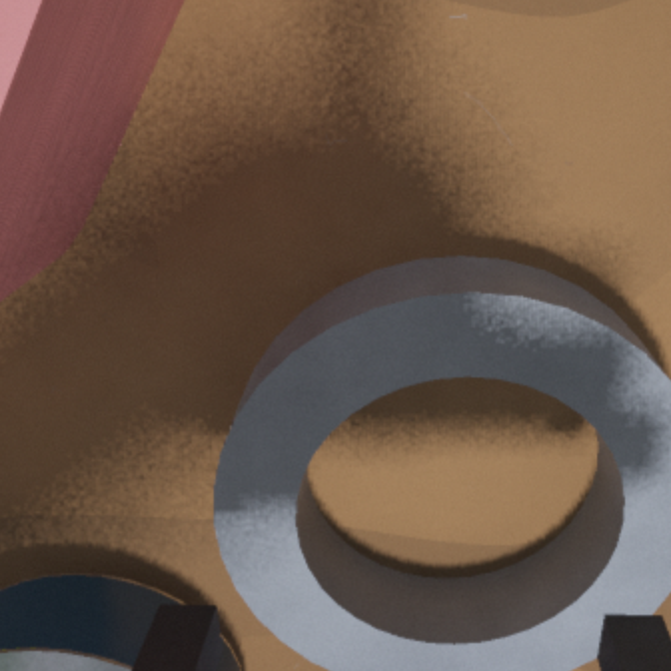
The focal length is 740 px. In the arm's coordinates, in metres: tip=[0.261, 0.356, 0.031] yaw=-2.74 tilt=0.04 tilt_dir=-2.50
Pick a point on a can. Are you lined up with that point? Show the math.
Can: pixel (52, 666)
Where the gripper would land: (403, 462)
Offset right in the picture: about -0.083 m
Offset up in the picture: about -0.035 m
Picture right, in the arm's axes = (cos(yaw), sin(yaw)) = (cos(-2.74), sin(-2.74)) = (-0.920, -0.391)
Picture up, in the arm's axes = (-sin(yaw), cos(yaw)) = (0.391, -0.920)
Move = offset right * picture right + offset up * picture up = -0.083 * (-0.920, -0.391) + (-0.035) * (0.391, -0.920) = (0.063, 0.065) m
New position = tip + move = (0.261, 0.356) + (0.063, 0.065) = (0.324, 0.421) m
Distance to move = sqrt(0.063^2 + 0.065^2) = 0.091 m
Lined up (within 0.02 m)? 0.091 >= 0.02, so no
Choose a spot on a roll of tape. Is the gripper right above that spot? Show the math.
Roll of tape: pixel (504, 606)
Where the gripper would land: (403, 462)
Offset right in the picture: about 0.027 m
Offset up in the picture: about -0.036 m
Picture right, in the arm's axes = (cos(yaw), sin(yaw)) = (cos(-2.74), sin(-2.74)) = (-0.920, -0.391)
Picture up, in the arm's axes = (-sin(yaw), cos(yaw)) = (0.391, -0.920)
Move = offset right * picture right + offset up * picture up = 0.027 * (-0.920, -0.391) + (-0.036) * (0.391, -0.920) = (-0.039, 0.023) m
New position = tip + move = (0.261, 0.356) + (-0.039, 0.023) = (0.222, 0.379) m
Distance to move = sqrt((-0.039)^2 + 0.023^2) = 0.045 m
Lined up (within 0.02 m)? 0.045 >= 0.02, so no
